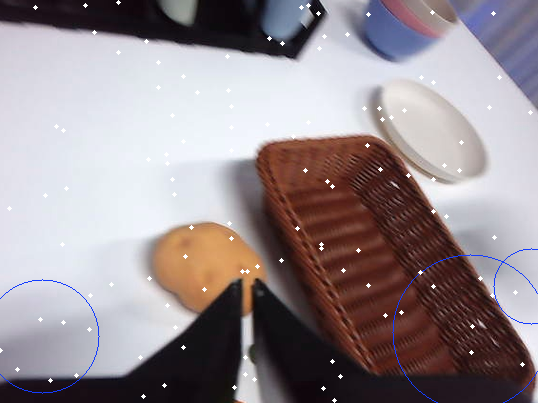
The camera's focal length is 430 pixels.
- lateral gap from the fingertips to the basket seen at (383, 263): 14.4 centimeters right
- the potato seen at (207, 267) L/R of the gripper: left
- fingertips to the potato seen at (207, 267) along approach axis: 16.7 centimeters
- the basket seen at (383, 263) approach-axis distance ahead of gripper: 29.3 centimeters
